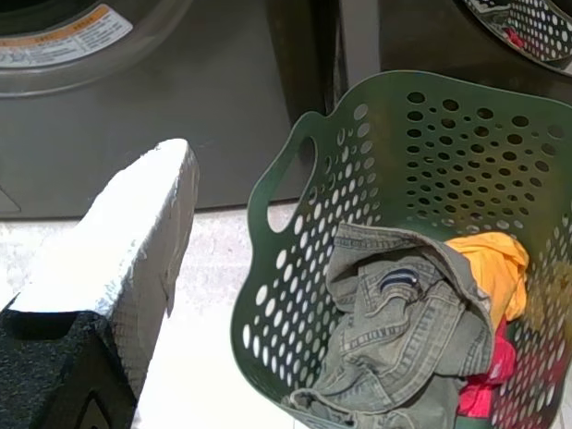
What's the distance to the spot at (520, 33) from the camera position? 55.5 cm.
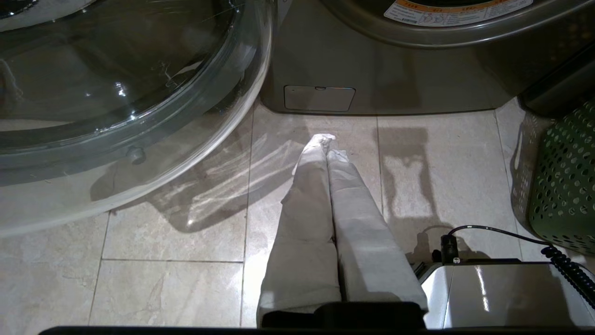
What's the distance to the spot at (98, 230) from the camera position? 74.2 cm.
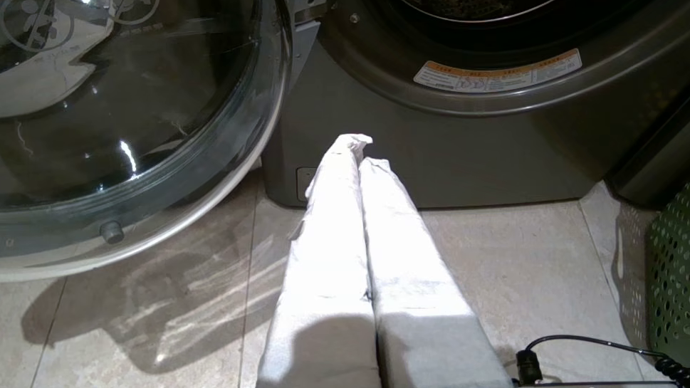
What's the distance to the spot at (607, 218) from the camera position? 98.8 cm.
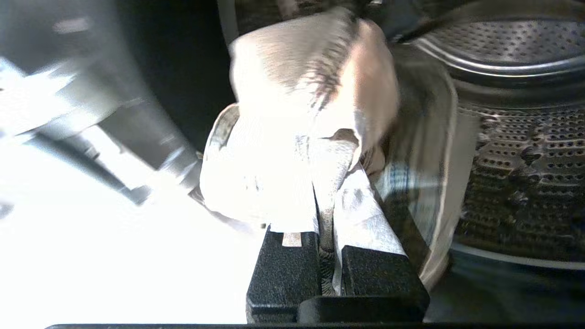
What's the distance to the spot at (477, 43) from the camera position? 58.2 cm.
